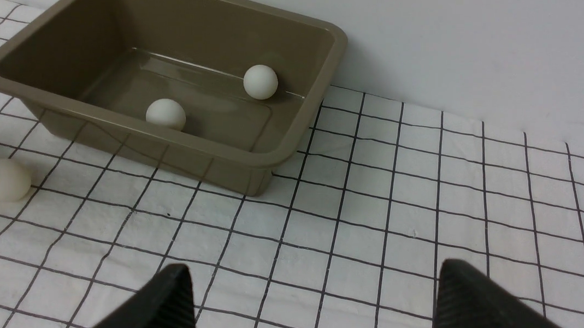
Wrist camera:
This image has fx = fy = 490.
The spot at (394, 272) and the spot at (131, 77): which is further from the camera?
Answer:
spot at (131, 77)
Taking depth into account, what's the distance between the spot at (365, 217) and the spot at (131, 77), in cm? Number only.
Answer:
32.9
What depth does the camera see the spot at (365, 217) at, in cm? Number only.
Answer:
49.0
